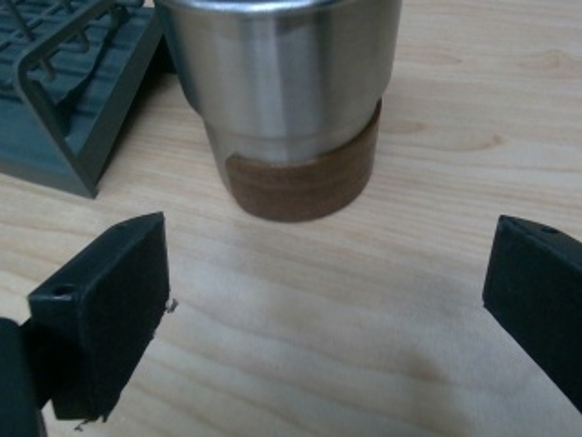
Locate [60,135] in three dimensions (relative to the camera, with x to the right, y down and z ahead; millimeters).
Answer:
(-85, -30, 144)

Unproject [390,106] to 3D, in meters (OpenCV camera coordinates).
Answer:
(0.048, -0.054, 0.190)

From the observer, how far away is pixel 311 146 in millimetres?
123

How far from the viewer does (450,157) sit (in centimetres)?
16.7

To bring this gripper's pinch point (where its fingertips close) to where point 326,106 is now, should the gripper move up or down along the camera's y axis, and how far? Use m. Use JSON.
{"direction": "up", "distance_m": 0.038}

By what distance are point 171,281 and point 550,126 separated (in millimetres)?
172

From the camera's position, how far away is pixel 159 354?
12.5cm

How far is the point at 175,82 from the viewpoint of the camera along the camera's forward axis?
0.705 feet

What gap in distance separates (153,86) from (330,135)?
135 mm

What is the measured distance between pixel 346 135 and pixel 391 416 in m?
0.084

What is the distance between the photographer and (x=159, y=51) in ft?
0.688

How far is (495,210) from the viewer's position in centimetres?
14.9

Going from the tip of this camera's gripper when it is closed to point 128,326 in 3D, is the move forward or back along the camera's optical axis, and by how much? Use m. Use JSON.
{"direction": "back", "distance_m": 0.042}

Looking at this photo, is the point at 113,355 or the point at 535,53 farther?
the point at 535,53

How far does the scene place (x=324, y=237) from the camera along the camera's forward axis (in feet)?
0.483

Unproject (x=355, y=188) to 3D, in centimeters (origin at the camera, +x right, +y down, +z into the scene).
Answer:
(2.4, -1.1, 15.0)

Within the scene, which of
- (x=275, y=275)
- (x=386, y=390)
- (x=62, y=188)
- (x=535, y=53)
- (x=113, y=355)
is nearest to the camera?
(x=113, y=355)

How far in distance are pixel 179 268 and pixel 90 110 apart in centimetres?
8.2

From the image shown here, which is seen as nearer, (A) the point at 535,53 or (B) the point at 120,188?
(B) the point at 120,188

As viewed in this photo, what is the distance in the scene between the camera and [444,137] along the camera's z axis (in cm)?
17.5

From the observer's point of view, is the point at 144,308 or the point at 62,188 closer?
the point at 144,308

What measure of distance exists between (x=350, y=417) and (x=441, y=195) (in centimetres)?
8.9

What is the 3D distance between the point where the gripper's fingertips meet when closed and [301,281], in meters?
0.029

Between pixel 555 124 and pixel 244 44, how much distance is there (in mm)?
151

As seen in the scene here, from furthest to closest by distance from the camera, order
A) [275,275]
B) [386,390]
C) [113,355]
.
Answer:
[275,275]
[386,390]
[113,355]

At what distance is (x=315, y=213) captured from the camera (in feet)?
0.490

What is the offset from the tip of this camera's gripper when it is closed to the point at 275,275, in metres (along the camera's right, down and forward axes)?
(-0.013, 0.014, 0.027)
